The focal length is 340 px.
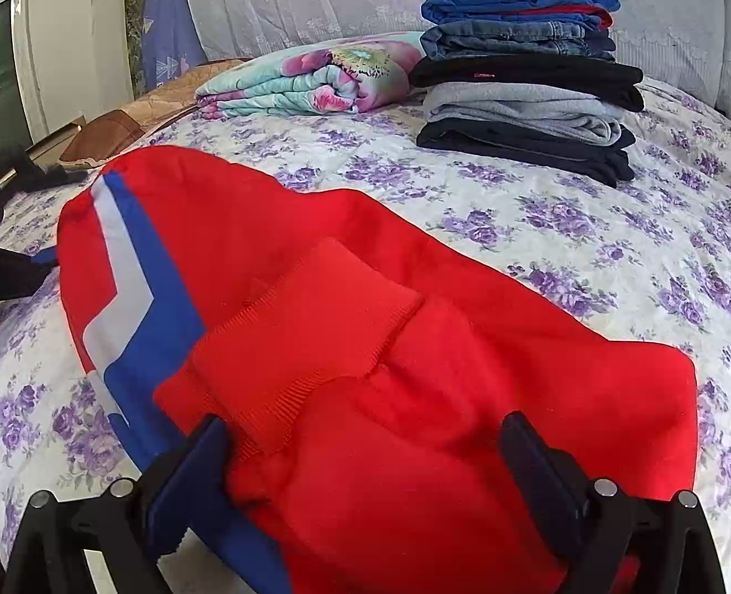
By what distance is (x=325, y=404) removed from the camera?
0.099 m

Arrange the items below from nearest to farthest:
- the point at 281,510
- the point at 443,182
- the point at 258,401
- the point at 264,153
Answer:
the point at 281,510 → the point at 258,401 → the point at 443,182 → the point at 264,153

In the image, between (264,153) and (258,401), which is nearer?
(258,401)

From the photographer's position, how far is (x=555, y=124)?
0.991ft

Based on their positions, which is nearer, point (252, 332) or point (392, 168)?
point (252, 332)

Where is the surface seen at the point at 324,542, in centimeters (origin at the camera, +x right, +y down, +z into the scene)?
(-1.1, 6.8, 7.6)

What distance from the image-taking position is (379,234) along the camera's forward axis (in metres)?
0.181

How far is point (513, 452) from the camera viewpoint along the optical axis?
0.090 m

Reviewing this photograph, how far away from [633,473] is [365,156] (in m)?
0.329

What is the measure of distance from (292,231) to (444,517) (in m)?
0.155

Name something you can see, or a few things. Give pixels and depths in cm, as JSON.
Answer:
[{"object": "purple-flowered white cover", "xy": [639, 254], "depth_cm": 19.3}]

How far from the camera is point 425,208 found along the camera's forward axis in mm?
247

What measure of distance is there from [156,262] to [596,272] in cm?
27.0

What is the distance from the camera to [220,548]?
8.0 centimetres

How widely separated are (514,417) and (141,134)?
30.88 inches

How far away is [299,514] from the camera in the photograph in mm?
80

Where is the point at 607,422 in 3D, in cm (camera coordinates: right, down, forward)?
(9.0, 4.5, 9.6)

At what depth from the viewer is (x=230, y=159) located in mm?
326
